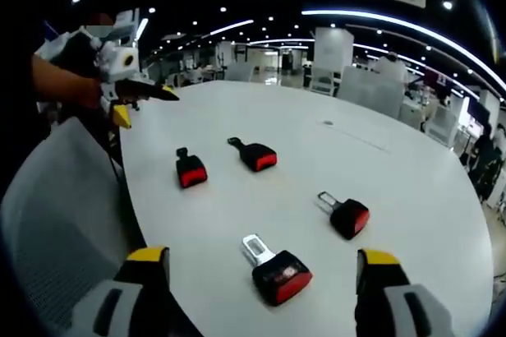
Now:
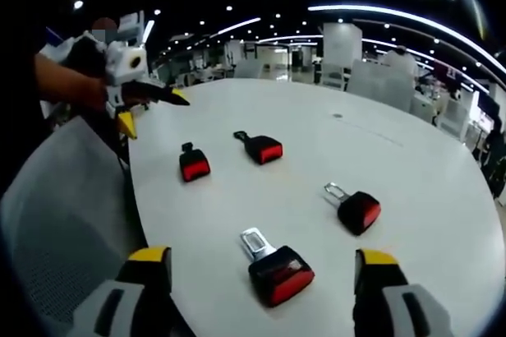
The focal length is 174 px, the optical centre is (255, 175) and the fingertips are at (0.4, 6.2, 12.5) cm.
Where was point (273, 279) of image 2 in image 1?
[275, 281]
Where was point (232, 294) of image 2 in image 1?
[237, 297]
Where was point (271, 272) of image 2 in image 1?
[273, 275]
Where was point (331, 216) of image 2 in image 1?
[324, 222]
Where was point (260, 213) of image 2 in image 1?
[257, 218]
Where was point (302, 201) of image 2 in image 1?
[297, 208]
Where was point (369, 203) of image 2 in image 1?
[359, 210]
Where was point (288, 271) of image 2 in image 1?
[289, 273]
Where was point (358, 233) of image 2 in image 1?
[349, 238]
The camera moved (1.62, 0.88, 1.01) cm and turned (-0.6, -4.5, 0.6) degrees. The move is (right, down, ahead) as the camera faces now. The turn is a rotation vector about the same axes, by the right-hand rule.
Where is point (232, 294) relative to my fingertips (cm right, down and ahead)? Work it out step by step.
Same point in image 1: (237, 297)
Lens distortion: significant, but it mostly cancels in the depth
With the camera's turn undone = (237, 297) rotated by (0.6, 4.5, -0.6) degrees = (252, 294)
Parallax in x = 252 - 232 = 20 px
Pixels from centre = 252 - 255 = -3 px
Depth = (focal length * move right - pixels from centre * move ahead) / parallax = (174 * 1.62 - (-3) * 1.01) / 20 = (281.88 - (-3.03)) / 20 = 284.91 / 20 = 14.2 cm
Right of the camera ~ -2.3 cm
Down from the camera ~ 11.9 cm
From the fingertips = (right, down, depth) - fingertips = (-2.3, 11.9, 14.2) - (0.4, 6.2, 12.5) = (-2.7, 5.7, 1.7) cm
Would the fingertips close on that exact spot? no
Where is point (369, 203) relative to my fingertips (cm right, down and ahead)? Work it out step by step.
Same point in image 1: (359, 210)
Lens distortion: too large to triangulate
Depth ~ 18.2 cm
Right of the camera ~ 14.2 cm
Down from the camera ~ 3.5 cm
From the fingertips = (right, down, depth) - fingertips = (14.2, 3.5, 18.2) - (0.4, 6.2, 12.5) = (13.8, -2.7, 5.7) cm
Would the fingertips close on that exact spot? no
